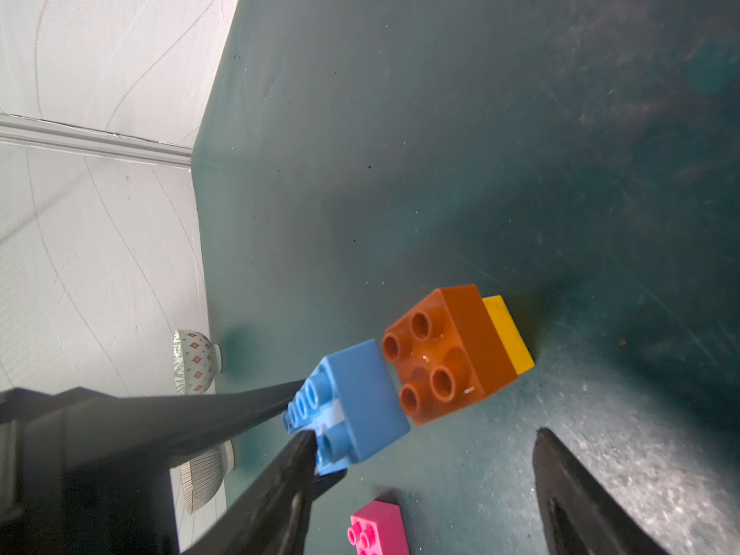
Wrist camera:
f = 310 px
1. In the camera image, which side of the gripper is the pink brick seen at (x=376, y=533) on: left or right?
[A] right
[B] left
B
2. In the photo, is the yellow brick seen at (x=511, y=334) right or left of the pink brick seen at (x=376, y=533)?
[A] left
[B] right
B
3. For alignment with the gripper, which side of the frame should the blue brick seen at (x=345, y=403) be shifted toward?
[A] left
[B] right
B
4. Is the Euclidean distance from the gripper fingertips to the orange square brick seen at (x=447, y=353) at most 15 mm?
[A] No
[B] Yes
A
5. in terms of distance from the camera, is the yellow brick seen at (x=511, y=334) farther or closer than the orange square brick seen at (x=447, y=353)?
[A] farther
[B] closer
A
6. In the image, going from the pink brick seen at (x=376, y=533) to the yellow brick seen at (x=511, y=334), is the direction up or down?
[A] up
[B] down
A
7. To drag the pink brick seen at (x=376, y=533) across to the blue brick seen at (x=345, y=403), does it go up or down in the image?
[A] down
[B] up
B
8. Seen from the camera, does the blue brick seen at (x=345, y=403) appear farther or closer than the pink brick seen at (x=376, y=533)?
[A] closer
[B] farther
A
